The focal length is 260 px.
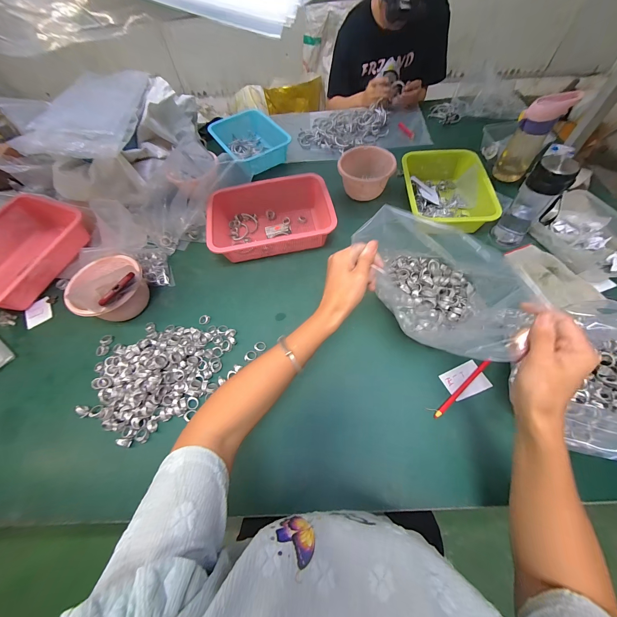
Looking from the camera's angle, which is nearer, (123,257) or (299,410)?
(299,410)

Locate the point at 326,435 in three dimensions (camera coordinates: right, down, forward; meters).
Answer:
(0.032, 0.224, 0.462)

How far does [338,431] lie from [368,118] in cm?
99.4

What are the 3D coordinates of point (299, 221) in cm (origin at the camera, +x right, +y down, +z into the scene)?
(-2.4, -23.6, 70.7)

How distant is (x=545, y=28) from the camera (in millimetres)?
1502

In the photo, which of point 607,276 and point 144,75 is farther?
point 144,75

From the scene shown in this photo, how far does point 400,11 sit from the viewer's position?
738 millimetres

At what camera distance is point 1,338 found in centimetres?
56.1

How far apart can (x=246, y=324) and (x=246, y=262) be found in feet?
0.643

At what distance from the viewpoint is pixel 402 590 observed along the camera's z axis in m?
0.205

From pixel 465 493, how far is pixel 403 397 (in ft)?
0.515

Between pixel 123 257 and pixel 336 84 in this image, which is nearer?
pixel 123 257

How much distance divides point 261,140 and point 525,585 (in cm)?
117.6

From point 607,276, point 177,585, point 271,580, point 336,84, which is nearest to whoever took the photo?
point 177,585

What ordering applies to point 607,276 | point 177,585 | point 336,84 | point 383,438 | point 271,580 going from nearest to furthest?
point 177,585 < point 271,580 < point 383,438 < point 607,276 < point 336,84

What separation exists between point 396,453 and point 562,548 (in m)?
0.203

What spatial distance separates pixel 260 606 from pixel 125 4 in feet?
1.683

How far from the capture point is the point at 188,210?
680mm

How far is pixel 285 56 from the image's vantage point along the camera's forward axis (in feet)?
4.830

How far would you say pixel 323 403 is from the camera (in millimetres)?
483

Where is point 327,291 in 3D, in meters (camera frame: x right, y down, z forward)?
(0.025, -0.022, 0.334)

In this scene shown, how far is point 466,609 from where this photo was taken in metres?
0.199

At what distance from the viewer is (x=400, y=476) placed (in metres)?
0.415
